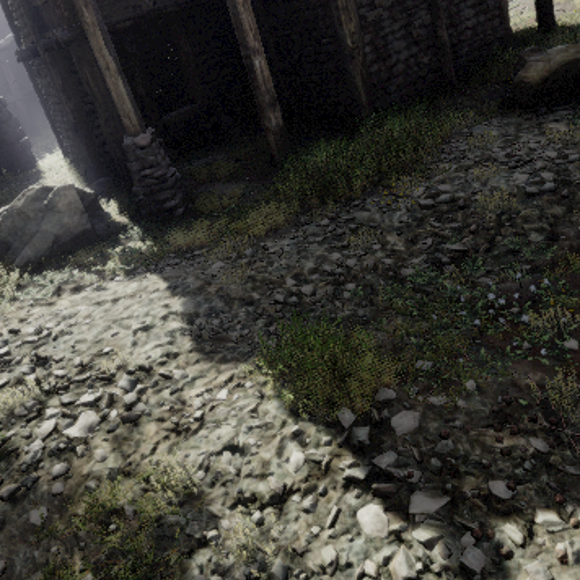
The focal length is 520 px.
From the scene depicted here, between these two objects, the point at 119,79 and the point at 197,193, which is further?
the point at 197,193

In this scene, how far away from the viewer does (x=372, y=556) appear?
3.72 m

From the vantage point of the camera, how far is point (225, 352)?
577 cm

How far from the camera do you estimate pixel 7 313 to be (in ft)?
24.2

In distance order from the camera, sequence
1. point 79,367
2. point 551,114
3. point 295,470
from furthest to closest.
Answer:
point 551,114 > point 79,367 > point 295,470

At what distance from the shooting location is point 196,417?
16.2 ft

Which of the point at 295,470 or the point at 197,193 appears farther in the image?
the point at 197,193

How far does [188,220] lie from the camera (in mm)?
9357

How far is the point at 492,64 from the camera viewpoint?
1181 cm

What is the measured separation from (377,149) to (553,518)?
6956 mm

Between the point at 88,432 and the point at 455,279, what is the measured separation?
165 inches

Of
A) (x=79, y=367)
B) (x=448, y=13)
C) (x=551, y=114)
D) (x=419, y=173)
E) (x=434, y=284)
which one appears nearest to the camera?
(x=79, y=367)

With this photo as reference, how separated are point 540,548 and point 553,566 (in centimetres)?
11

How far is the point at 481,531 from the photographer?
363 cm

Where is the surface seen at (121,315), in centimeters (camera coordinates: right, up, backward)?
(-215, -28, -666)

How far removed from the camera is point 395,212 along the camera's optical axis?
7.69 m

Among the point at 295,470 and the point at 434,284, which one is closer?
the point at 295,470

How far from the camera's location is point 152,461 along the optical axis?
4.64 meters

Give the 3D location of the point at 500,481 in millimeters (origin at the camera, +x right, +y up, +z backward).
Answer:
(1432, -1265, -3880)

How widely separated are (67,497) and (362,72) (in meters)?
9.50

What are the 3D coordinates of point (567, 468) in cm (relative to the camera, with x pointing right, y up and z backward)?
(184, -115, -379)

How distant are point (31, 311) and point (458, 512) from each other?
5.99 metres

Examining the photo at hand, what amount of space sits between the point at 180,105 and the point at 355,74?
7.67 metres
